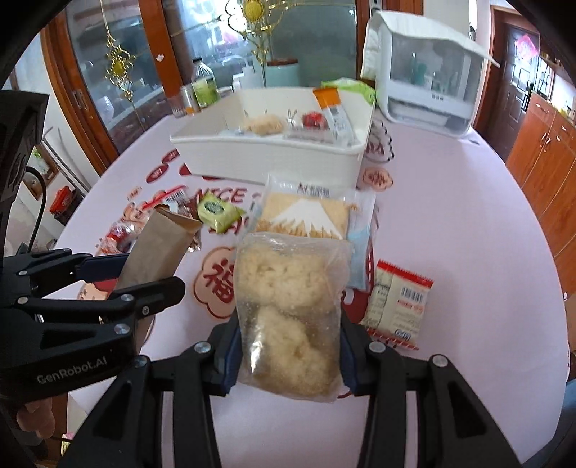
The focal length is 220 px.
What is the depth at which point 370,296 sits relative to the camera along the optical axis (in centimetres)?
20.6

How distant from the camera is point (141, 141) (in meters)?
0.551

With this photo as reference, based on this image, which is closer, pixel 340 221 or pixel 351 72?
pixel 340 221

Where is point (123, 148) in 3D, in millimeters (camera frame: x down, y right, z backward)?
(-617, -1024, -975)

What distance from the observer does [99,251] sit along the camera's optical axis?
29.2 cm

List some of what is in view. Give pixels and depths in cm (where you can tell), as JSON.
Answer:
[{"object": "barcode", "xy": [412, 294], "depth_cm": 19.6}, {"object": "clear window", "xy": [428, 71]}]

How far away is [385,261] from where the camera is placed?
0.771 ft

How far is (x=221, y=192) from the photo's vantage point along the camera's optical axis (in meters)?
0.329

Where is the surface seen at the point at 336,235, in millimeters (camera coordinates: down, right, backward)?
(-12, 50, -228)

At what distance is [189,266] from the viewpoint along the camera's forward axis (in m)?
0.257

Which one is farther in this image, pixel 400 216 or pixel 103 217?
pixel 103 217

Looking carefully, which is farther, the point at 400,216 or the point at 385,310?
the point at 400,216

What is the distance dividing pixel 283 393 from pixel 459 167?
48.6cm

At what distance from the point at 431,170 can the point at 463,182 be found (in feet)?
0.237

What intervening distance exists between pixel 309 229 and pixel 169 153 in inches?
16.94

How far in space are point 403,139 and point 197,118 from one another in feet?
1.398

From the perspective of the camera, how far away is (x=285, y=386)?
0.083m

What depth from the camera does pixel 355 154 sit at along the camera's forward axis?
219 mm
